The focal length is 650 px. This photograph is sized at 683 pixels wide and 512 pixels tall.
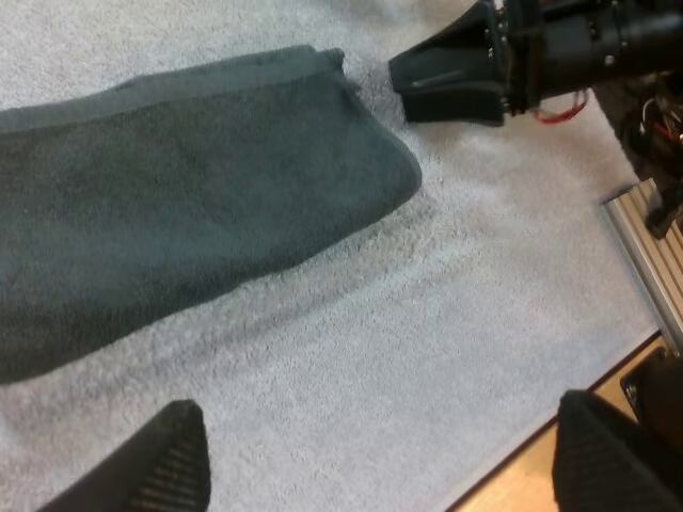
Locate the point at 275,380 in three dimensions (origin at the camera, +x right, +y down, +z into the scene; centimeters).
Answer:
(-4.7, 6.5, 37.7)

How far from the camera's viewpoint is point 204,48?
1.379 feet

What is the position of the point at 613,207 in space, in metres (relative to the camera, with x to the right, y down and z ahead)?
(0.234, -0.055, 0.596)

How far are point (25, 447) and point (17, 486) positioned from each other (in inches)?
0.68

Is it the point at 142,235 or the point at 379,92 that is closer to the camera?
the point at 142,235

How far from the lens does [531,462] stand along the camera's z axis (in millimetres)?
461

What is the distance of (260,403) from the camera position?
368 mm

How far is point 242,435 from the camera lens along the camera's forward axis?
1.170 ft

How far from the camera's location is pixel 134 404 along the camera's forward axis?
33.2 cm

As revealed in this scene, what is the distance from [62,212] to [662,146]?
1.116 metres

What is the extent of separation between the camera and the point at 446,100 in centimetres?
43.3

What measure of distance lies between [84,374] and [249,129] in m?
0.180

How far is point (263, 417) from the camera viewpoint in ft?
1.200

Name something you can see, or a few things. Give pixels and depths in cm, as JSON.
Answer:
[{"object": "metal rail", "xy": [645, 244], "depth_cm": 59.5}, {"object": "strip", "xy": [180, 202], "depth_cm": 37.8}]

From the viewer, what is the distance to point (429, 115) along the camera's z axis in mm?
455

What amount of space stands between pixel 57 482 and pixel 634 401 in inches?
17.12

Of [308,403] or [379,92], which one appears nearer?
[308,403]

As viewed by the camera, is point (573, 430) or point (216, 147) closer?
point (573, 430)
